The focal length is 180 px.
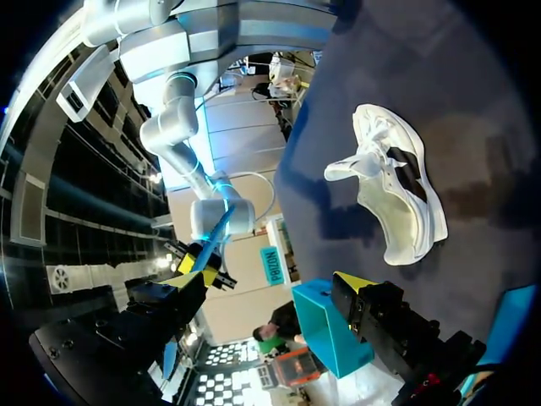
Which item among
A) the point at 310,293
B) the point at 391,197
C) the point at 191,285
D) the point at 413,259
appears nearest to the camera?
the point at 191,285

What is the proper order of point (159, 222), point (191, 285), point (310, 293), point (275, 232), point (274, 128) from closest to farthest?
point (191, 285)
point (310, 293)
point (275, 232)
point (274, 128)
point (159, 222)

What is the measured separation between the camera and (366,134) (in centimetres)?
22.9

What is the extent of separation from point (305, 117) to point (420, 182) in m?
0.48

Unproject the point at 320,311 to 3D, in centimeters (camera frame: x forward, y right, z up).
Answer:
(72.6, 24.8, -49.9)

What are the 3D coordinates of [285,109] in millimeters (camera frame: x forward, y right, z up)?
(2501, 257, 1534)

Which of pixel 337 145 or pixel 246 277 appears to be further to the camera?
pixel 246 277

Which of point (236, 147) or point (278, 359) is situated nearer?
point (236, 147)

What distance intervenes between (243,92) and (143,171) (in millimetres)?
4809

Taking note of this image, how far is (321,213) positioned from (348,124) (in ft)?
1.12

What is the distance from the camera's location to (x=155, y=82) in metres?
0.45

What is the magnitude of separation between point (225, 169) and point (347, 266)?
210.4cm

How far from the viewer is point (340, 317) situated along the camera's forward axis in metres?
0.39

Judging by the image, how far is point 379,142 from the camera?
0.748 ft

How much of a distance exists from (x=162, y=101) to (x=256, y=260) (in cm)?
223.0

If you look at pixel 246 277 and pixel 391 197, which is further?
pixel 246 277

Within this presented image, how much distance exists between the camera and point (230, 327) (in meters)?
2.21

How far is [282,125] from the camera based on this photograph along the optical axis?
2612mm

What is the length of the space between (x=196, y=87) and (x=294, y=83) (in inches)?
70.30

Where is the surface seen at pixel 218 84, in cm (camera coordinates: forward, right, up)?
(237.1, -83.7, 204.6)

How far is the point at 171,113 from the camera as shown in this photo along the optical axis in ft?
1.34

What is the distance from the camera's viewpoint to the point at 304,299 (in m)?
0.73

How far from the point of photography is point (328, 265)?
0.65 meters
